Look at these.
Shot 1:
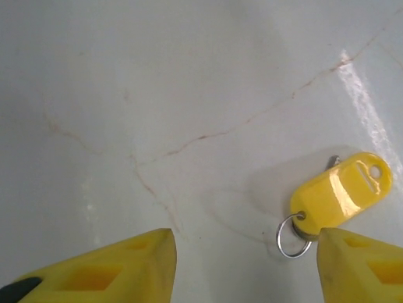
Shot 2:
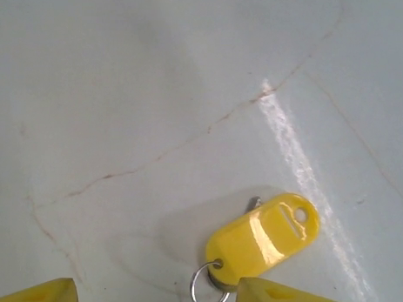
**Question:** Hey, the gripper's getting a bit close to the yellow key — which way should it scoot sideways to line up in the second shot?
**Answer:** Right.

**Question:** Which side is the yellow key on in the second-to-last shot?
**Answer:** Right.

